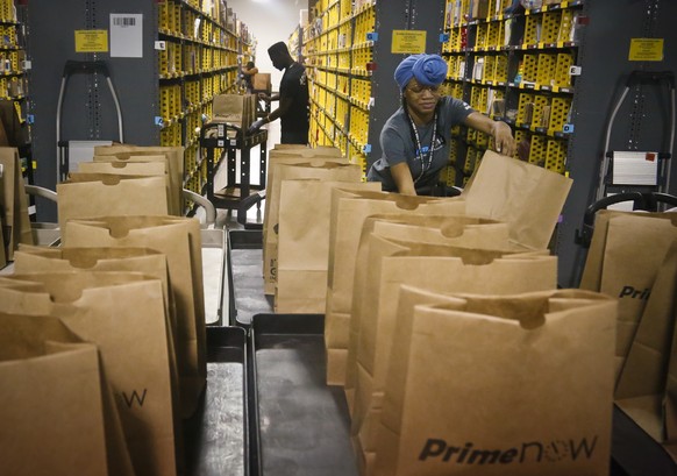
[request] The lanyard located at <421, 149> to the woman warehouse worker located at <426, 129>, how far? A rough figure will do.
[reply] about 0.1 m
